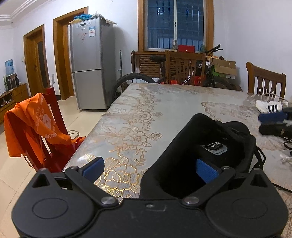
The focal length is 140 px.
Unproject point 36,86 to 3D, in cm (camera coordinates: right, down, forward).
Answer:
(-291.9, -89.0, 285.2)

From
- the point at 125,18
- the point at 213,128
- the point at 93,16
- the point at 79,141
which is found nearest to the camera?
the point at 213,128

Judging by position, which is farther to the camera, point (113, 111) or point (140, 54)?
point (140, 54)

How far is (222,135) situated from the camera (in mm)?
166

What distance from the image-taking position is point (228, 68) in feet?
5.399

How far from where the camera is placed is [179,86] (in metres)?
0.717

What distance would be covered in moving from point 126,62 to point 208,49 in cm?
148.7

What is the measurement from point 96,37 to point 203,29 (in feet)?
6.010

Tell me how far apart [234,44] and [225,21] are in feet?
1.691

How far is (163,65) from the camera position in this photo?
5.330ft

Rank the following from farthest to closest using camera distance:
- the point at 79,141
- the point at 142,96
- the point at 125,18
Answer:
the point at 125,18 > the point at 79,141 > the point at 142,96

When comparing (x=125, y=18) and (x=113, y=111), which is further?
(x=125, y=18)

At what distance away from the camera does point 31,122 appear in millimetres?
521

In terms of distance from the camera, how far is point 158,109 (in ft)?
1.536

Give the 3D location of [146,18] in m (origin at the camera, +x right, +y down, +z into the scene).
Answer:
(0.000, -1.803, 2.082)

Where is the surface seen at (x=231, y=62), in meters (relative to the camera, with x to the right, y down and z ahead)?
(1.237, -0.843, 1.666)

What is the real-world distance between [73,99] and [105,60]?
1.391m

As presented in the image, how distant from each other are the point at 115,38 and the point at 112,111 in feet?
7.479

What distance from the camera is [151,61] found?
2.232 meters

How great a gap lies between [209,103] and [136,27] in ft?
7.305

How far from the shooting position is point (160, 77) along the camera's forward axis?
222.5 centimetres

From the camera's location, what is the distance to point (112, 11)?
1.956 metres

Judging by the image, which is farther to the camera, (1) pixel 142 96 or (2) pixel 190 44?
(2) pixel 190 44
